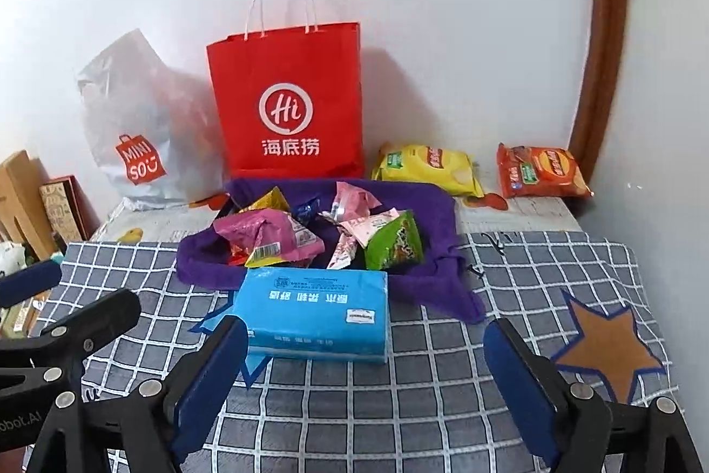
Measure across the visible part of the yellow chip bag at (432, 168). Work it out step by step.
True size ≈ 16.9 cm
Endpoints: (380, 158), (475, 177)
Size in the image = √((475 - 380)² + (177 - 158)²) = 97 px
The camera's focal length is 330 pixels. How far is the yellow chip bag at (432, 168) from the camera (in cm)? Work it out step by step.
Distance from the camera = focal length × true size / size in the image = 330 × 16.9 / 97 = 57.5 cm
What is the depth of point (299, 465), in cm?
23.5
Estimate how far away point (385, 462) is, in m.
0.24
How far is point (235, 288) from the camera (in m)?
0.39
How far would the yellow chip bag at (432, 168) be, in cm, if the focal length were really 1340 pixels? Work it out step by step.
Distance from the camera = focal length × true size / size in the image = 1340 × 16.9 / 97 = 233.5 cm
